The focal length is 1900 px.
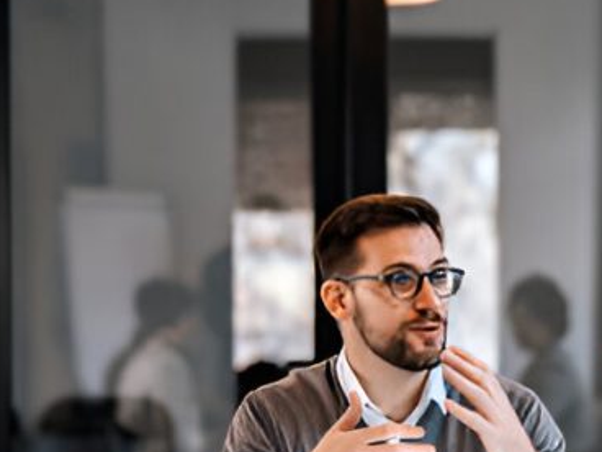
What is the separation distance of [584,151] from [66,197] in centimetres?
305

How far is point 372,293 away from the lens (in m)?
3.32

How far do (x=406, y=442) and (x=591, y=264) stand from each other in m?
4.13

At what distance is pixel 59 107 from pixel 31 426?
2.65 ft

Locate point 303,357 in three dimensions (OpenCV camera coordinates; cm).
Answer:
(1, 33, 479)

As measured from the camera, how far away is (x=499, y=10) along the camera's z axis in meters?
7.43

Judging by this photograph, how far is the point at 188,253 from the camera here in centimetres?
484

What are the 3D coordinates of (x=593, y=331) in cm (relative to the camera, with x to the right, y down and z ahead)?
(110, 40, 709)

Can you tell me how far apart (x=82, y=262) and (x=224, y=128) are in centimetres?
51

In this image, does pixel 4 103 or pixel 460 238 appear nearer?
pixel 4 103

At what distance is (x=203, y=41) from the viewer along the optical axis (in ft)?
16.1

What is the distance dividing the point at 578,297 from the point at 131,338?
2.79m

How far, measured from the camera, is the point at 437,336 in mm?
3249

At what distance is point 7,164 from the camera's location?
478 cm

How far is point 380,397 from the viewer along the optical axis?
330cm

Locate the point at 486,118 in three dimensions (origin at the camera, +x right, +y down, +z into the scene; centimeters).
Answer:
(72, -42, 742)

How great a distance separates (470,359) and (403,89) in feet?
14.4

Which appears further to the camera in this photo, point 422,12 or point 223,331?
point 422,12

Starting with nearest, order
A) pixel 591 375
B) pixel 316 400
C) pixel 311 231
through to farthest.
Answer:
1. pixel 316 400
2. pixel 311 231
3. pixel 591 375

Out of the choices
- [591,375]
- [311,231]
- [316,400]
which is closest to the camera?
[316,400]

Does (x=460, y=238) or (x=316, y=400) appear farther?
(x=460, y=238)

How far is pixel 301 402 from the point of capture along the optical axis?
10.8 feet

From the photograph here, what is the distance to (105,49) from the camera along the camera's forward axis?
4834 mm
